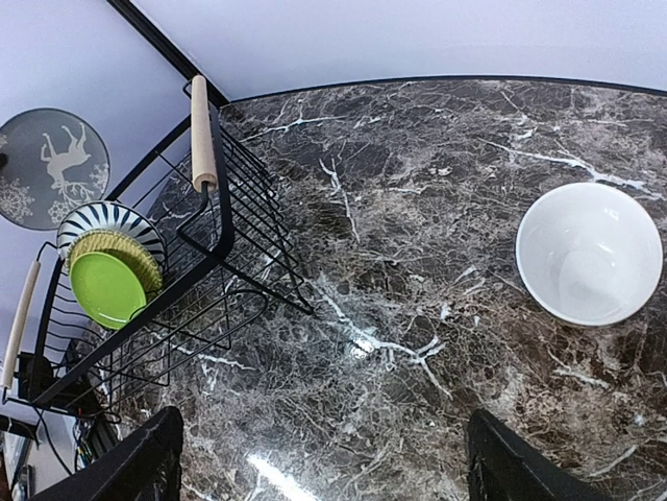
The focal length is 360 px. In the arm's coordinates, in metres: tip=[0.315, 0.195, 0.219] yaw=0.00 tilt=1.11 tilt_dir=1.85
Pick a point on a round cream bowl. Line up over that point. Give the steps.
Round cream bowl: at (589, 247)
Spot straight below the gripper: (455, 442)
Offset right in the image ≈ 0.148 m
Offset up in the image ≈ 0.128 m
Image right, in the arm's axes = (cos(yaw), sin(yaw)) = (cos(0.00), sin(0.00)) = (1.000, 0.000)
Image up, in the arm's axes = (-sin(yaw), cos(yaw)) = (0.000, 1.000)
Move = offset right · image right + offset up · image up = 0.148 · (1.000, 0.000) + 0.128 · (0.000, 1.000) = (0.148, 0.128) m
Goal = tip + move = (0.315, 0.195) + (0.148, 0.128) = (0.463, 0.323) m
Distance to move = √(0.148² + 0.128²) = 0.196 m
Lined up before the move (within 0.02 m)? 0.196 ≥ 0.02, so no
